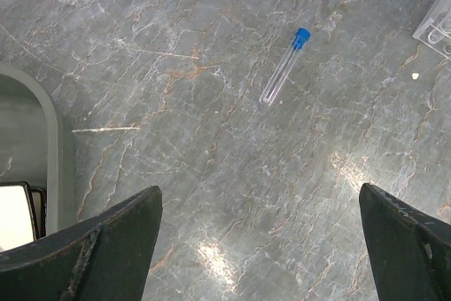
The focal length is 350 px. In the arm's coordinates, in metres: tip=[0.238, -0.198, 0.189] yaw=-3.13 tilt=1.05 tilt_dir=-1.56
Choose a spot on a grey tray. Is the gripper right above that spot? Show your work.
Grey tray: at (24, 138)
Where the gripper would land: (263, 203)
Error right in the image ≈ -0.226 m
Error up in the image ≈ 0.062 m
Image right, in the arm's axes = (cos(yaw), sin(yaw)) = (cos(-3.13), sin(-3.13)) = (-1.000, -0.012)
Image up, in the arm's axes = (-sin(yaw), cos(yaw)) = (0.012, -1.000)
Move = error right · image right + error up · image up = -0.226 · (-1.000, -0.012) + 0.062 · (0.012, -1.000) = (0.227, -0.059) m
Target = tip + move = (0.238, -0.198) + (0.227, -0.059) = (0.465, -0.257) m
Length of the move = √(0.227² + (-0.059)²) = 0.235 m
Lined up (within 0.02 m)? 0.235 ≥ 0.02, so no
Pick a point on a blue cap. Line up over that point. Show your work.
Blue cap: at (301, 37)
Where the gripper would land: (263, 203)
Error right in the image ≈ 0.038 m
Error up in the image ≈ 0.157 m
Image right, in the arm's axes = (cos(yaw), sin(yaw)) = (cos(-3.13), sin(-3.13)) = (-1.000, -0.012)
Image up, in the arm's axes = (-sin(yaw), cos(yaw)) = (0.012, -1.000)
Move = error right · image right + error up · image up = 0.038 · (-1.000, -0.012) + 0.157 · (0.012, -1.000) = (-0.036, -0.157) m
Target = tip + move = (0.238, -0.198) + (-0.036, -0.157) = (0.202, -0.355) m
Length of the move = √((-0.036)² + (-0.157)²) = 0.161 m
Lined up to begin with (within 0.02 m)? 0.161 ≥ 0.02, so no
